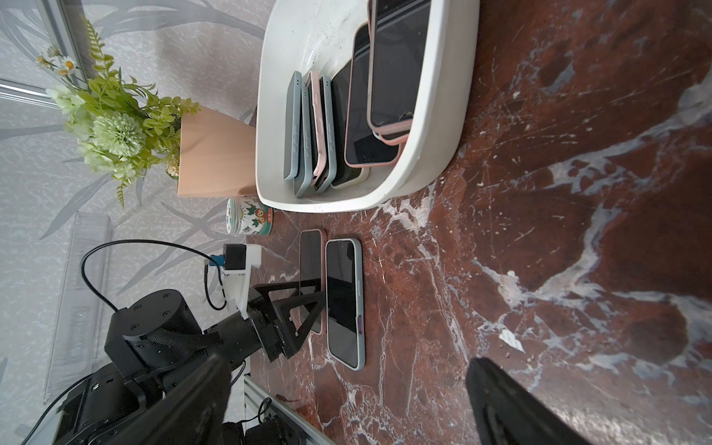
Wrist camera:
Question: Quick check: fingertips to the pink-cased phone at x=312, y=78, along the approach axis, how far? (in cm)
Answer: 34.8 centimetres.

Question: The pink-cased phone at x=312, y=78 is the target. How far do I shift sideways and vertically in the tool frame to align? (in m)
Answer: Go 0.054 metres to the left and 0.102 metres up.

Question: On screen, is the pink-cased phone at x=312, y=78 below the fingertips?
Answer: No.

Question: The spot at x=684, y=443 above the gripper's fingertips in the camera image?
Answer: No.

